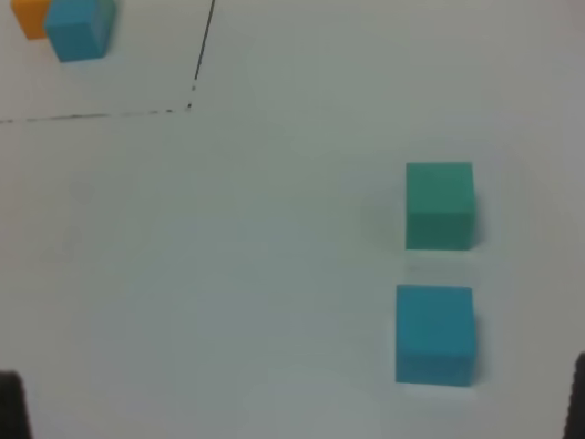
Depth to the teal-green block at (439, 205), please. (in inches) Return JSON.
Answer:
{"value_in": 16.4}
Depth to the blue block at (433, 334), please. (in inches) Return JSON.
Answer:
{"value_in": 14.2}
Depth to the spot at pixel (124, 12), please. (in inches) Return JSON.
Answer:
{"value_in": 25.5}
Depth to the spot at pixel (89, 8), please. (in inches) Return JSON.
Answer:
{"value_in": 23.2}
